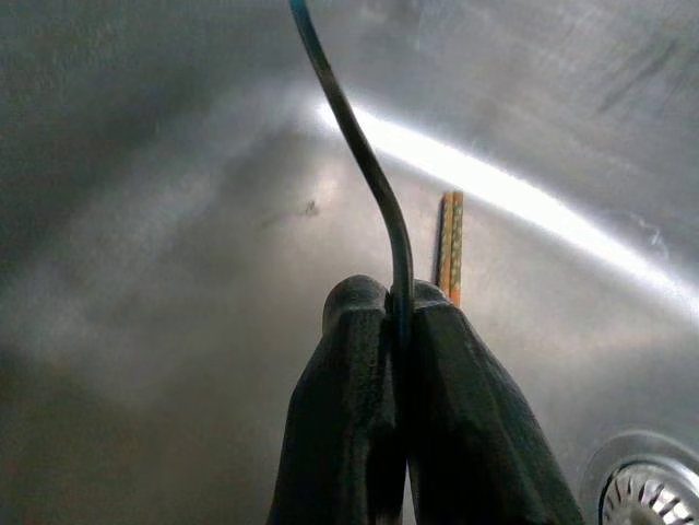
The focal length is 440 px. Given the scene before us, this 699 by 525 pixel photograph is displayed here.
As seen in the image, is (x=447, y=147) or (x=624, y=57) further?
(x=447, y=147)

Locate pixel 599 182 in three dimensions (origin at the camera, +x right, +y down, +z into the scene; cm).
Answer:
(15.3, -4.5, 26.5)

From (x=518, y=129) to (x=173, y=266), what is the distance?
0.705 ft

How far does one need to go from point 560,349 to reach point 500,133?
0.14 meters

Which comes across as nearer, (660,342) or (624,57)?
(624,57)

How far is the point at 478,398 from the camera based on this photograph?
6.1cm

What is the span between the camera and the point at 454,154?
0.929 ft

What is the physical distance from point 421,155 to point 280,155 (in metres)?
0.09

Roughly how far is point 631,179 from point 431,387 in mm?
256

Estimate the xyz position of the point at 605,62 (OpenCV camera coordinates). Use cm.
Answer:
(13.2, -9.8, 22.2)

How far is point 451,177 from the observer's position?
0.28 meters

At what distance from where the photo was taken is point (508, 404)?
0.06 metres

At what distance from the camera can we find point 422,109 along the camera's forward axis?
276 mm

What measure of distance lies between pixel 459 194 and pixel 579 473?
17.3 cm

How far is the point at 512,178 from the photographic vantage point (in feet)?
0.92

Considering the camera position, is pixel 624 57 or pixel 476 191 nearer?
pixel 624 57

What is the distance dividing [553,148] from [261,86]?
0.18 meters

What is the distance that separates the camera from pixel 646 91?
0.733 ft

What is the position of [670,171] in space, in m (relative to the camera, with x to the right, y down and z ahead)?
(0.182, -0.048, 0.246)

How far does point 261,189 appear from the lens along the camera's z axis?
0.866 ft

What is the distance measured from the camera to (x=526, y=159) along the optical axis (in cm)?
27.3
